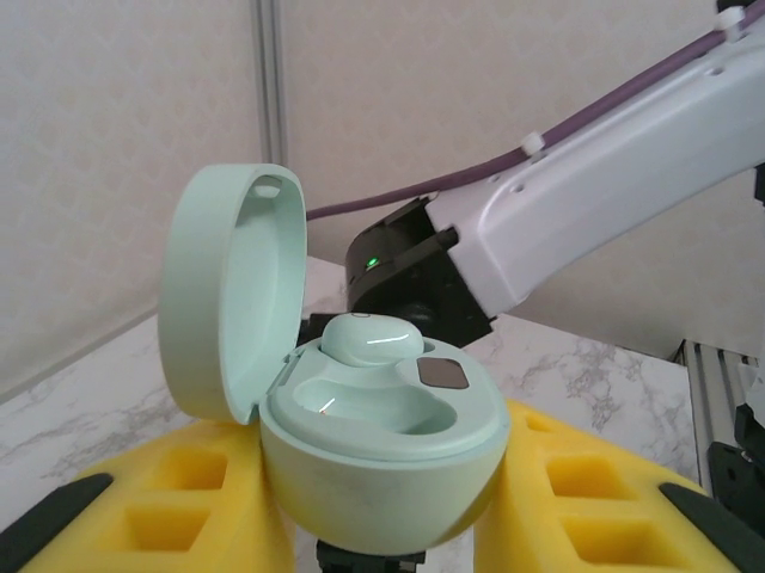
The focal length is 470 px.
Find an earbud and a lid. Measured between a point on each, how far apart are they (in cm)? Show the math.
Earbud: at (356, 339), depth ≈ 9.6 cm
Lid: at (256, 220), depth ≈ 9.8 cm
Gap across the image ≈ 3.3 cm
Depth gap = 9.8 - 9.6 = 0.2 cm
Distance = √(gap across the image² + depth gap²) = √(3.3² + 0.2²) = 3.3 cm
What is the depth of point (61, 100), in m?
0.517
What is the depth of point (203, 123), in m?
0.709
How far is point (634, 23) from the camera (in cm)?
55.4
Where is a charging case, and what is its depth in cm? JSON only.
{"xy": [384, 454], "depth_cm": 6.6}
